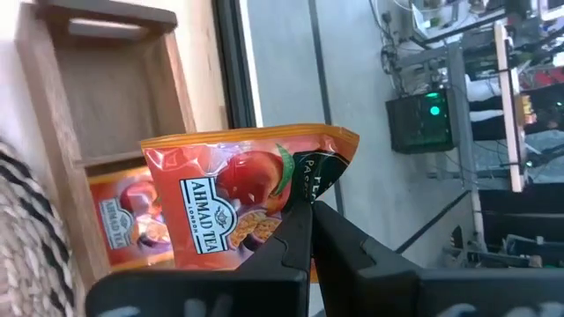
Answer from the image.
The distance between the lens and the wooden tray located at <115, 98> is 0.199 metres.
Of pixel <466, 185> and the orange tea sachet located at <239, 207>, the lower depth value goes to the orange tea sachet located at <239, 207>.
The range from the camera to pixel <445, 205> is 3.359 metres.
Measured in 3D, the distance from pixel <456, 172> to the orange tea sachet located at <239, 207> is 3.010 metres.
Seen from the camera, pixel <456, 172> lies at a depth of 2.637 metres.
